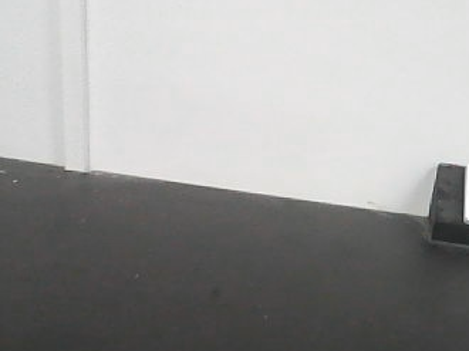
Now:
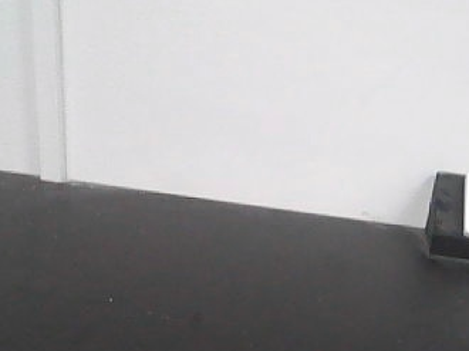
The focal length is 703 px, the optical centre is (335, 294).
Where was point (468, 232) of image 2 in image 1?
[467, 219]
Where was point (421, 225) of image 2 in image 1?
[423, 213]
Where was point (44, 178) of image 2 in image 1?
[69, 168]
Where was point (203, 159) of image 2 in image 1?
[218, 151]
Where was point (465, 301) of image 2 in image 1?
[463, 283]
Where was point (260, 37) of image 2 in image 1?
[272, 35]
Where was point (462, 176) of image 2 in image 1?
[463, 167]
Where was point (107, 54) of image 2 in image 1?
[128, 51]
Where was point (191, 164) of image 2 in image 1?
[206, 155]
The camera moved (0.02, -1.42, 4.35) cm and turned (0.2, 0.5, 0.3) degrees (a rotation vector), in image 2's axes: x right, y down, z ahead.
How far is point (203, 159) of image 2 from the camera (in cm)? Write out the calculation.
Match in image 1: (218, 151)
Lens distortion: small
With the camera's turn undone = (218, 151) rotated by (-0.2, -0.5, -0.3) degrees = (211, 154)
Parallax in x = 211 - 203 = 8 px, too small to triangulate
Estimated depth ~ 78.5 cm
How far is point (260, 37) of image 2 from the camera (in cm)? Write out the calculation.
Match in image 1: (272, 35)
Lens distortion: small
With the camera's turn undone = (272, 35) rotated by (-0.2, -0.5, -0.3) degrees = (265, 38)
Parallax in x = 265 - 260 = 5 px, too small to triangulate
Estimated depth ~ 73.0 cm
